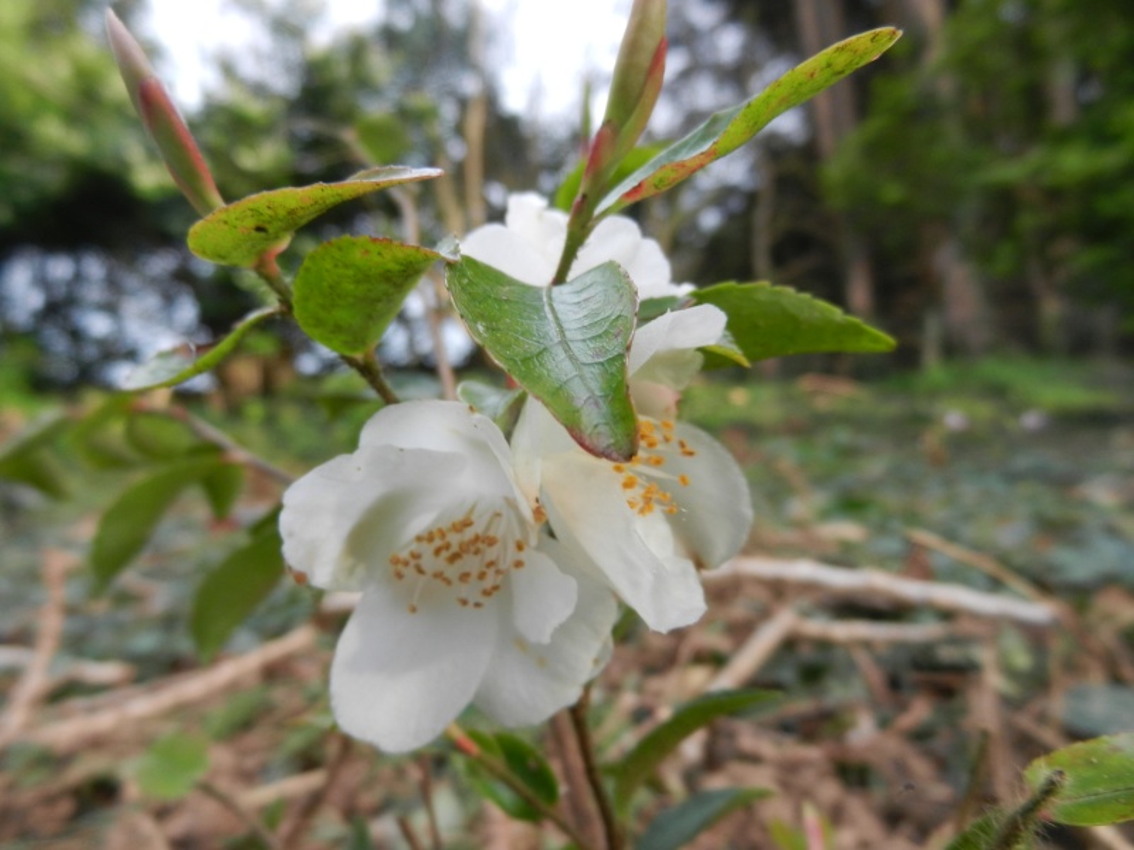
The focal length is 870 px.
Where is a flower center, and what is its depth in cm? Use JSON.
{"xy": [461, 558], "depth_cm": 12.6}
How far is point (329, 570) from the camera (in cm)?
10.7
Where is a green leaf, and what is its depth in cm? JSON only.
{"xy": [749, 118], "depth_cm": 10.0}
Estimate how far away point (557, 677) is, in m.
0.112
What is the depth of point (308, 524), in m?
0.104
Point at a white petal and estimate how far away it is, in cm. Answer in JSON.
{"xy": [553, 660], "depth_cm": 11.2}
